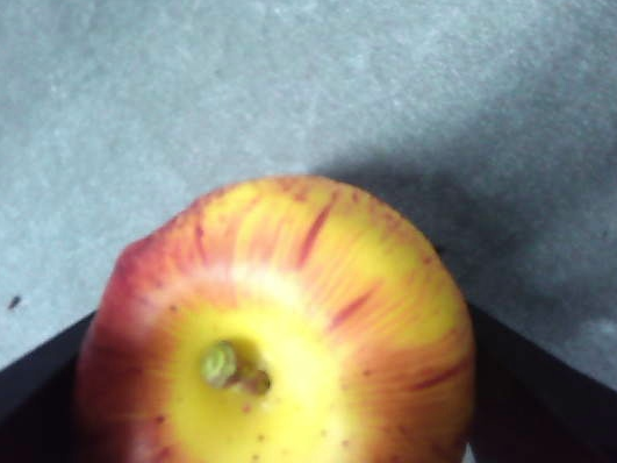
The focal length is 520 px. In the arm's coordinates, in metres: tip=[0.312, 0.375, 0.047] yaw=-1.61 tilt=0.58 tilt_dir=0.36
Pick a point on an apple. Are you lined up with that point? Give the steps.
Apple: pixel (286, 335)
Going straight down, the gripper lands at: (287, 308)
Gap right in the picture ≈ 0.011 m
Gap up in the picture ≈ 0.000 m
Picture right, in the arm's axes = (cos(yaw), sin(yaw)) = (cos(-1.61), sin(-1.61)) = (-0.039, -0.999)
Picture up, in the arm's axes = (-sin(yaw), cos(yaw)) = (0.999, -0.039)
Move = gap right · picture right + gap up · picture up = 0.011 · (-0.039, -0.999) + 0.000 · (0.999, -0.039) = (0.000, -0.011) m
Goal = tip + move = (0.312, 0.375) + (0.000, -0.011) = (0.312, 0.364) m
Distance to move = √(0.000² + (-0.011)²) = 0.011 m
Lined up (within 0.02 m)? 0.011 < 0.02, so yes
